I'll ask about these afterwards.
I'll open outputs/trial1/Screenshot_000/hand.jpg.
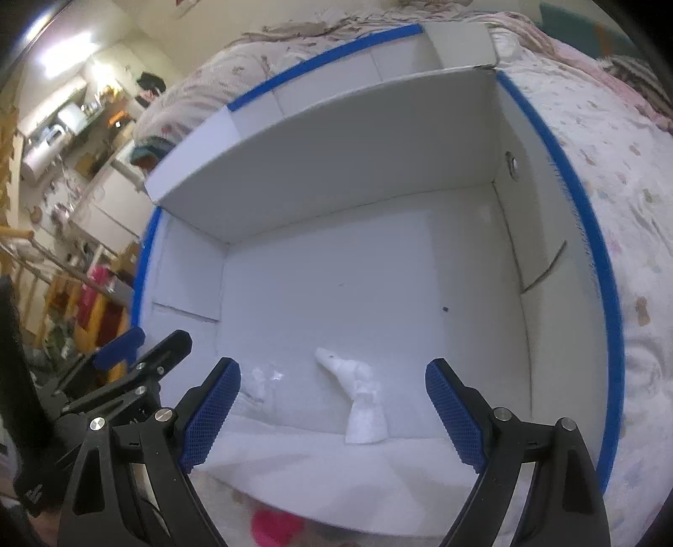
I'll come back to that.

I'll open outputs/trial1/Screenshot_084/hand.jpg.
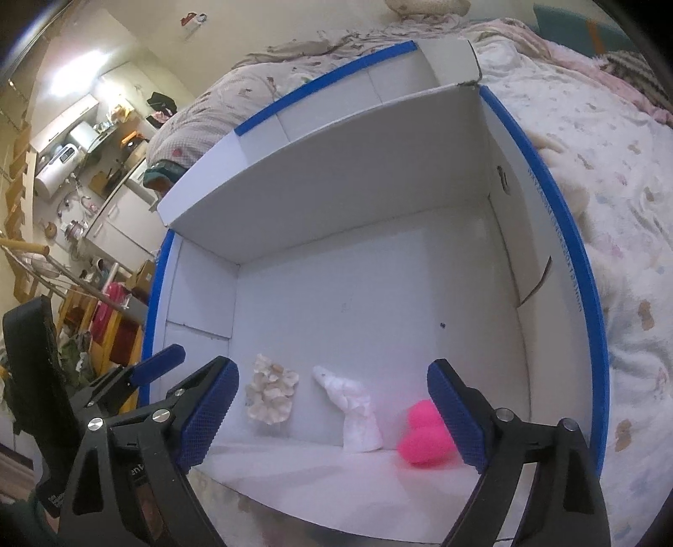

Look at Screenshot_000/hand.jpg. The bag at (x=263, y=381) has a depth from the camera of 236mm.
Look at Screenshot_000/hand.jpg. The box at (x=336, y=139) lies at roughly 169mm from the camera.
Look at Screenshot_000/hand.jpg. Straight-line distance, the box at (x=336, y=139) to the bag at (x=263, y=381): 224mm.
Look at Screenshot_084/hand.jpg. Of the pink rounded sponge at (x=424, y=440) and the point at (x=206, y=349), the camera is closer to the pink rounded sponge at (x=424, y=440).
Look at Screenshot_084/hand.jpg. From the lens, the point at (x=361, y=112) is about 142mm away.
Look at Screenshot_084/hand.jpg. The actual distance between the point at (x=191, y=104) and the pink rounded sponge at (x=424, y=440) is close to 1028mm.
